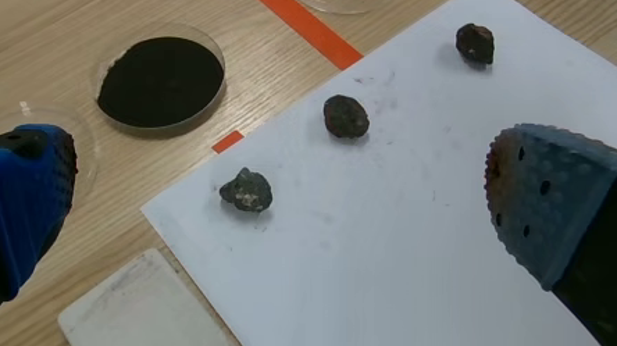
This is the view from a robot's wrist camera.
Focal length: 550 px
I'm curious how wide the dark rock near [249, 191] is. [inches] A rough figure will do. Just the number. 1
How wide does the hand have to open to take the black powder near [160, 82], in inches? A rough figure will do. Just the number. 3
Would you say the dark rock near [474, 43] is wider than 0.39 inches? yes
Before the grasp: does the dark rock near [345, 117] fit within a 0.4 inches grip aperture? no
